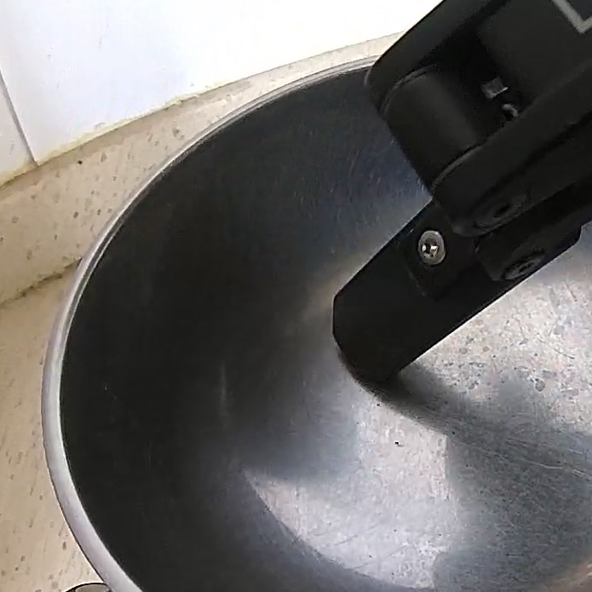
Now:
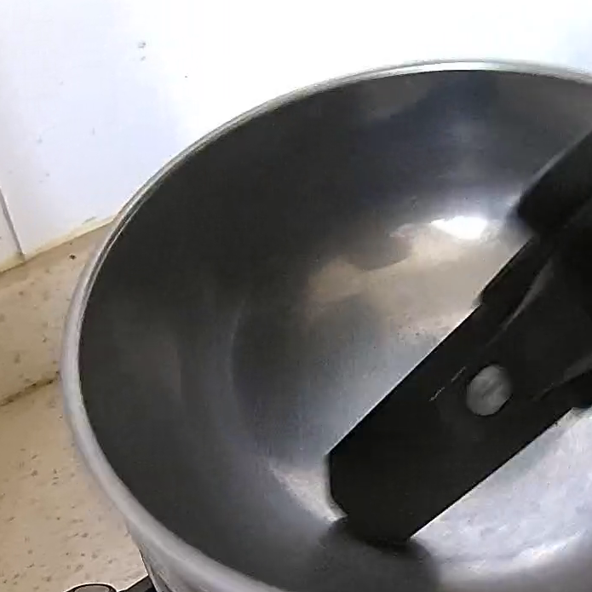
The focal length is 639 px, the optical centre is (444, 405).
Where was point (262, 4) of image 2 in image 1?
out of view
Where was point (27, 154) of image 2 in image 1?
[37, 69]
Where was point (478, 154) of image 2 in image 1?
hidden
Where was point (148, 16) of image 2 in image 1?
out of view
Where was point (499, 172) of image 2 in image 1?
hidden
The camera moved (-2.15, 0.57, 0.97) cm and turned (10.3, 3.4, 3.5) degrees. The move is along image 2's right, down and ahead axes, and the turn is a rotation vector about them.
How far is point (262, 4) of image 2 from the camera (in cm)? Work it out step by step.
Match in image 1: out of view, so can't triangulate
Depth ≈ 20.1 cm
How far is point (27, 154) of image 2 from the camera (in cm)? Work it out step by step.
Match in image 1: (37, 69)
Lens distortion: too large to triangulate
Depth ≈ 17.4 cm
